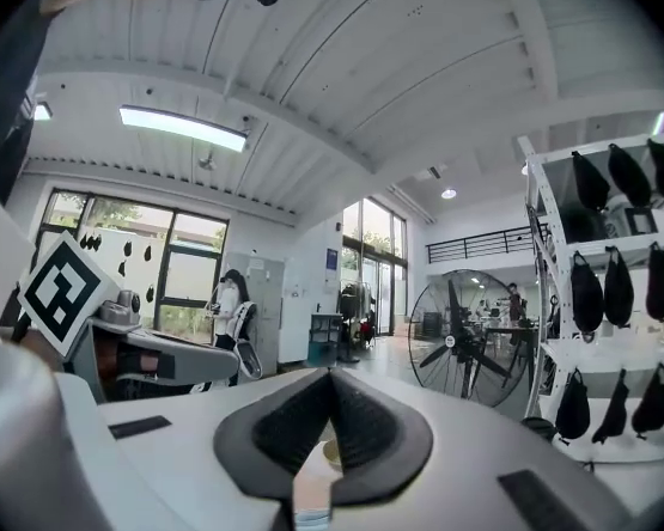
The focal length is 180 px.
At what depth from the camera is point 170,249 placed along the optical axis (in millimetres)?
2381

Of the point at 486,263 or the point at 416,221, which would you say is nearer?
the point at 486,263

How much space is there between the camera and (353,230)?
16.195 ft

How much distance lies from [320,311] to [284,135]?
9.915ft

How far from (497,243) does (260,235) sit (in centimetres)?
677.1

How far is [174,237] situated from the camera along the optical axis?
243.3cm

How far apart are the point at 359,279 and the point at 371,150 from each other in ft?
11.187

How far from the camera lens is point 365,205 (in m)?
5.413

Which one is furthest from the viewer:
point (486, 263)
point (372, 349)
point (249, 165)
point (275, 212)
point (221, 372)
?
point (486, 263)

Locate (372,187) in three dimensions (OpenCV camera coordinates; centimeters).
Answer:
(49.1, -95.5, 208.4)

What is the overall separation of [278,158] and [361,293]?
317.2 centimetres

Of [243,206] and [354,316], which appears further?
[354,316]

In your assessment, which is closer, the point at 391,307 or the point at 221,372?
the point at 221,372

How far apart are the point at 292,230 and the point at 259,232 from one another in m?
0.680

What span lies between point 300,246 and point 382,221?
3.401m

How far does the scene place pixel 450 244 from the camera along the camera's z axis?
5.886 meters

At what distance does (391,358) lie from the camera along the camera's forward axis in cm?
304.1

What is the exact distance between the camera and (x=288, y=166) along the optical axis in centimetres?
217.7

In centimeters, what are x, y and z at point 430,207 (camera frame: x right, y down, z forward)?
(359.3, -217.3, 605.6)

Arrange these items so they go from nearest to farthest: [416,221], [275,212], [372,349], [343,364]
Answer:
[343,364] → [275,212] → [372,349] → [416,221]

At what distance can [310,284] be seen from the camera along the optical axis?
3.525 meters

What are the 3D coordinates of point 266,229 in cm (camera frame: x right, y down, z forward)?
(-119.3, -67.3, 315.5)

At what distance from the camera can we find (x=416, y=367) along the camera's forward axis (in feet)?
3.417
